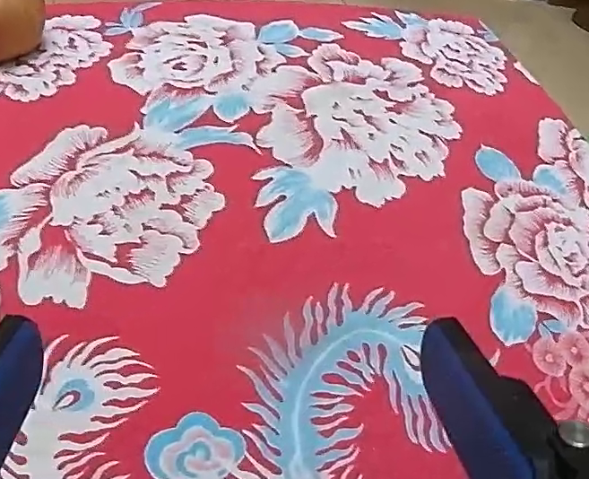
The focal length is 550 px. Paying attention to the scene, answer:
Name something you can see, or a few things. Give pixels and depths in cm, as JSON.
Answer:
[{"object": "worktop", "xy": [207, 246], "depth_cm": 27.5}]

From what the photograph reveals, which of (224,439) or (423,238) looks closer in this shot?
(224,439)

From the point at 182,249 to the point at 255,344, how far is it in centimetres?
6.4

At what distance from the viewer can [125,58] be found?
15.11 inches

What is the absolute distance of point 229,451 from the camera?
0.206 m

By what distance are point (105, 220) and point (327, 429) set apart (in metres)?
0.153

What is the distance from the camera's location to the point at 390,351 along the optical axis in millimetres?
250

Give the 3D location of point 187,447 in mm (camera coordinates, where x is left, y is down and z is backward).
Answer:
(40, 83, -204)

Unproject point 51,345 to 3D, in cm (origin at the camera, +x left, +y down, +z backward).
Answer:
(10.5, 4.9, -22.2)

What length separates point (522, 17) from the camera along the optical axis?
6.548 feet

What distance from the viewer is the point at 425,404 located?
0.765 feet

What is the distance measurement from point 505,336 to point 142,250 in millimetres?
188

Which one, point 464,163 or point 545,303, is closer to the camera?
point 545,303

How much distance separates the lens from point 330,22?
18.41 inches

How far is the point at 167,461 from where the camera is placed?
0.651 ft

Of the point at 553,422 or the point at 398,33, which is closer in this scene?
the point at 553,422

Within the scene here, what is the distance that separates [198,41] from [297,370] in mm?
288

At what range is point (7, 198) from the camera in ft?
0.896
